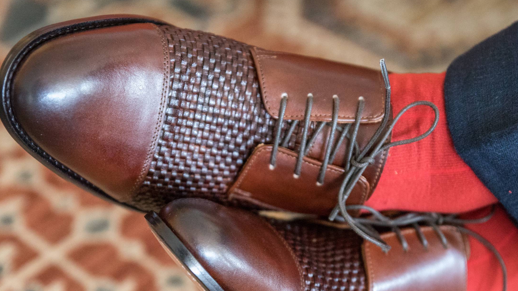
How far off is the polished cap toe at column 96, row 101 from whoever took this picture?
(A) 42.4cm
(B) 28.3cm
Answer:
A
camera to the brown leather shoe at column 192, row 115 distance pls
(A) 150.6cm
(B) 44.2cm
(C) 81.6cm
Answer:
B
Camera-wise, the point at column 134, row 273 or the point at column 229, row 131, which is closer?
(A) the point at column 134, row 273
(B) the point at column 229, row 131
Answer:
B
Estimate depth: the woven leather panel at column 206, row 120.
(A) 29.4cm
(B) 44.4cm
Answer:
B
How far is the point at column 390, row 241 from me, looking through this camera?
(A) 28.4cm
(B) 48.9cm
Answer:
B
How far from the camera would you say the point at column 218, row 280 is?
(A) 24.6cm
(B) 43.0cm
Answer:
B
